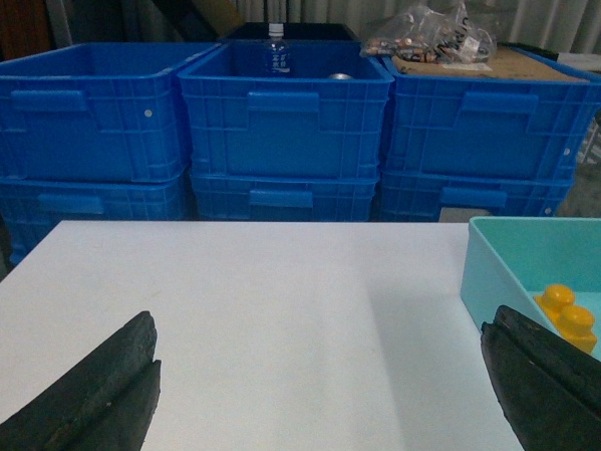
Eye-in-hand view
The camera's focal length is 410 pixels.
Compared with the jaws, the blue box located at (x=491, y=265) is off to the right.
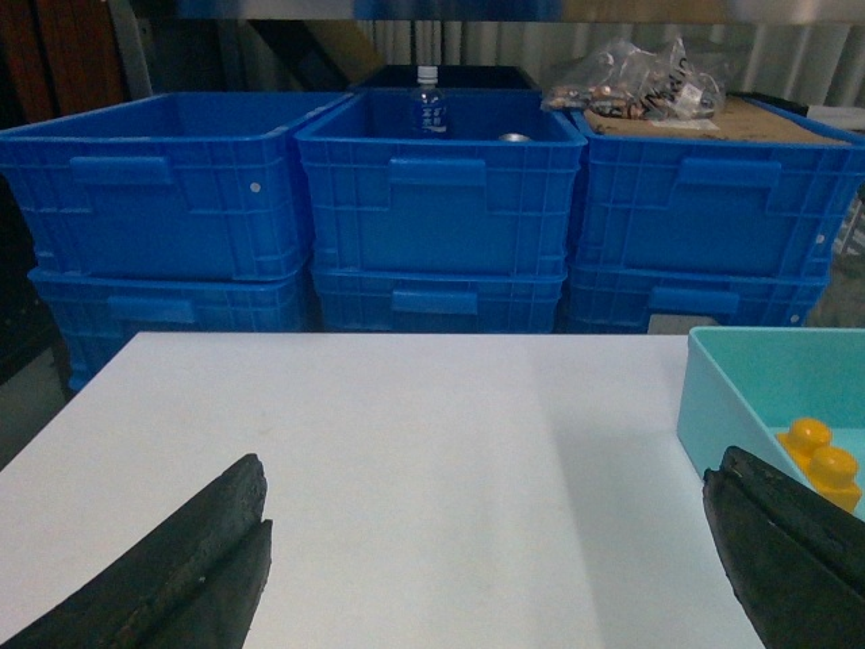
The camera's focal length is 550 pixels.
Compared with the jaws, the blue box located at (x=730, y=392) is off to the right.
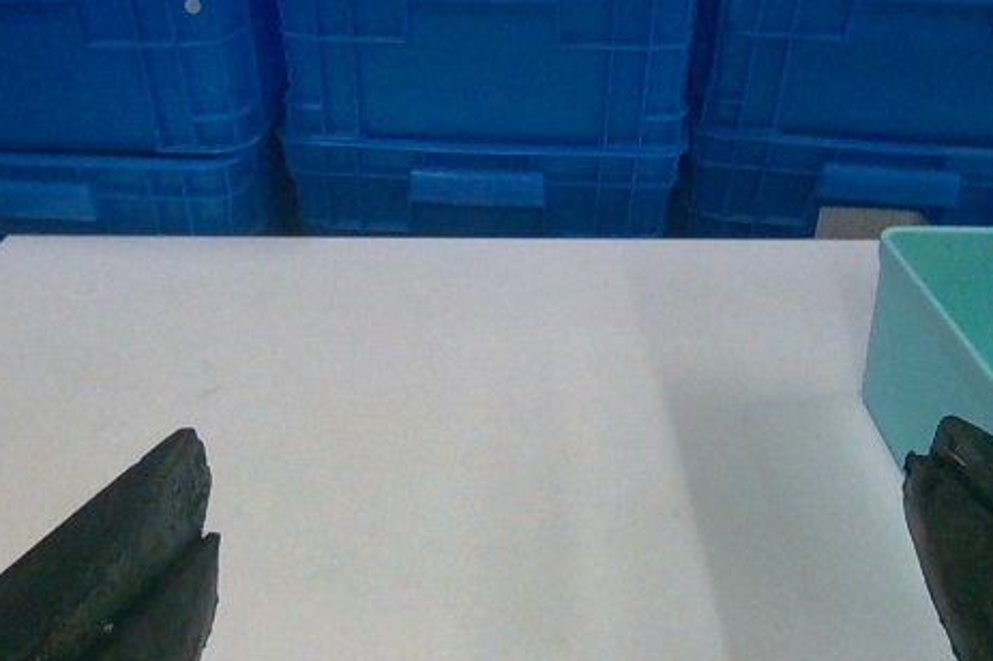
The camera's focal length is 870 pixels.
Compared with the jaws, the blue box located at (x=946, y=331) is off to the right.
